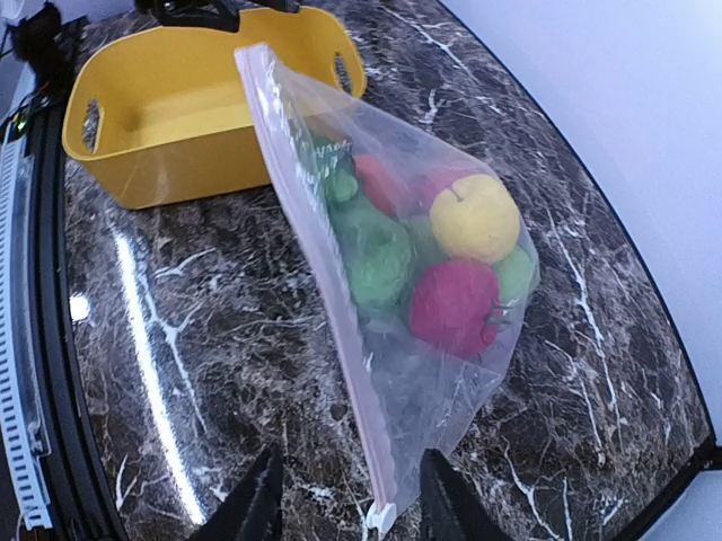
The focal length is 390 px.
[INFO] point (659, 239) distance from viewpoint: 43.2 cm
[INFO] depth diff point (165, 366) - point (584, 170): -16.5 cm
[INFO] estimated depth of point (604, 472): 33.2 cm
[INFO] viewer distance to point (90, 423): 30.2 cm
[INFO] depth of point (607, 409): 36.2 cm
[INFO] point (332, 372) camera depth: 35.5 cm
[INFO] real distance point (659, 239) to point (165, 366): 64.4 cm
